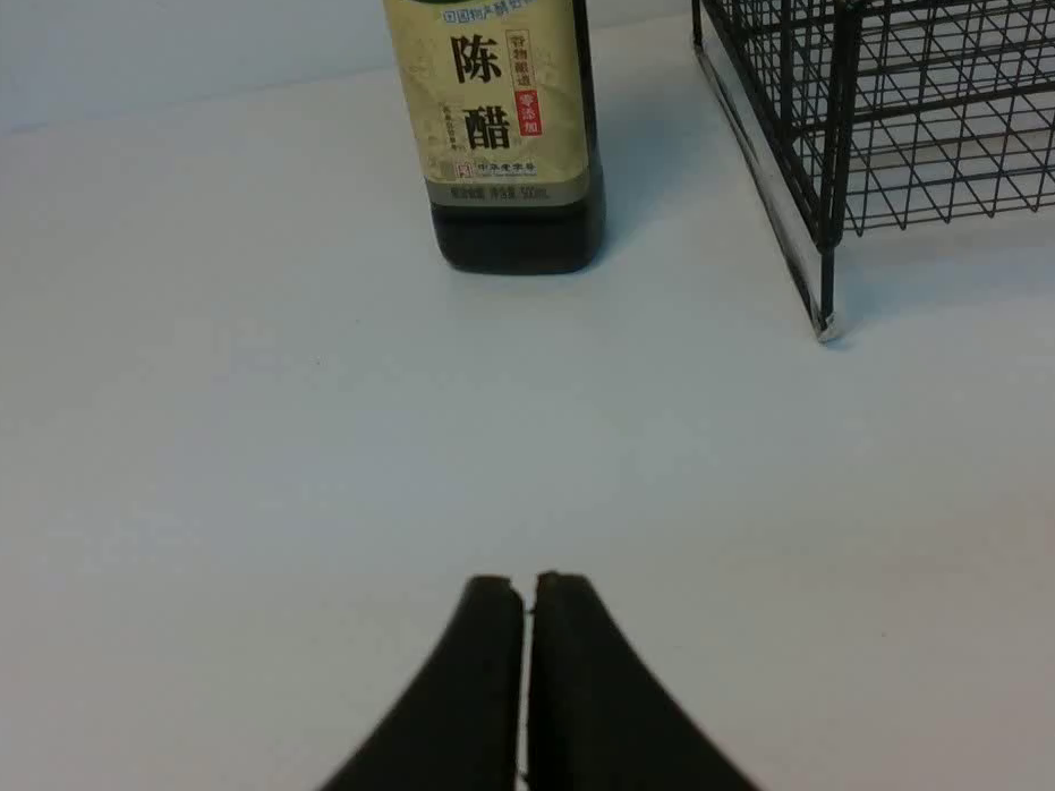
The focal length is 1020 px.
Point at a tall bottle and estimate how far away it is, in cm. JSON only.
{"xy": [487, 30], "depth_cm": 30.9}
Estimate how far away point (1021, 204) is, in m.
0.368
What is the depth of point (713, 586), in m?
0.271
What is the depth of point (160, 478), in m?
0.334
